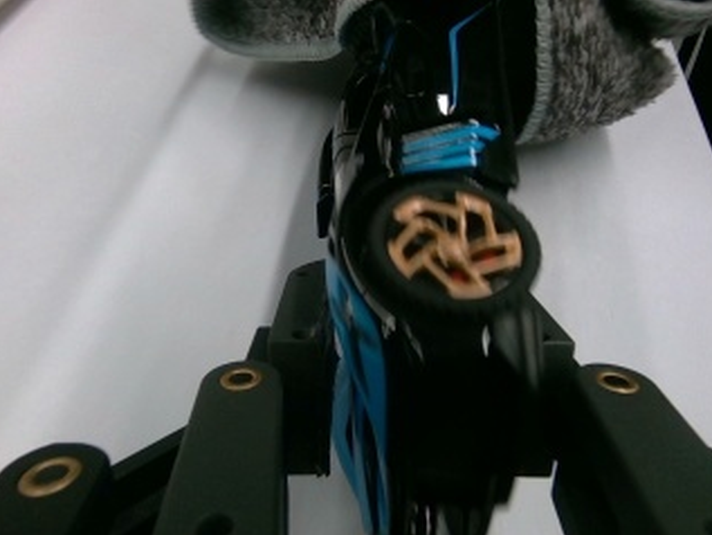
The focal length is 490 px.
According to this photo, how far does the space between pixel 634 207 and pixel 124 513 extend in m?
0.173

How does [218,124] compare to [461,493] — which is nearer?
[461,493]

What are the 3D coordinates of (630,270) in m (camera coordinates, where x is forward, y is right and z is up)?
(0.154, 0.087, -0.001)

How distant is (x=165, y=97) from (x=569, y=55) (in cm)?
13.8

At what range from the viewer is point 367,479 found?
76 mm

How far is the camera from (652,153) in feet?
0.603

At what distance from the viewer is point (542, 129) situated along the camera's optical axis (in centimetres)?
14.6

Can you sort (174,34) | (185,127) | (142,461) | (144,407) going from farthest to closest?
(174,34) → (185,127) → (144,407) → (142,461)

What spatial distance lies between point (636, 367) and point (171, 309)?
131 millimetres

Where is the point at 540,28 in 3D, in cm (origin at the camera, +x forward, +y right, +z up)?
(12.4, 4.7, 6.1)

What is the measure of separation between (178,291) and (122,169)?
52 mm

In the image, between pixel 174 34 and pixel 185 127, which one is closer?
pixel 185 127

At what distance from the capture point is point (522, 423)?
0.071 m

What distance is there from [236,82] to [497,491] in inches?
6.71

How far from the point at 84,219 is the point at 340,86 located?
0.342ft

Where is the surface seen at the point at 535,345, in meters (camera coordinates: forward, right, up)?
(0.071, 0.026, -0.011)

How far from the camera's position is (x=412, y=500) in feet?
0.235

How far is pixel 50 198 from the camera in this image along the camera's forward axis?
152 mm

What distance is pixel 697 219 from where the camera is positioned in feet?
0.549

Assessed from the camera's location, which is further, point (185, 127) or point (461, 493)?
point (185, 127)

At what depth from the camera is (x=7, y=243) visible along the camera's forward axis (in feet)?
0.468

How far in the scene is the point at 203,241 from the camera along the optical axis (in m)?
0.148

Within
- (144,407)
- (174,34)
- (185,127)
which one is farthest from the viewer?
(174,34)
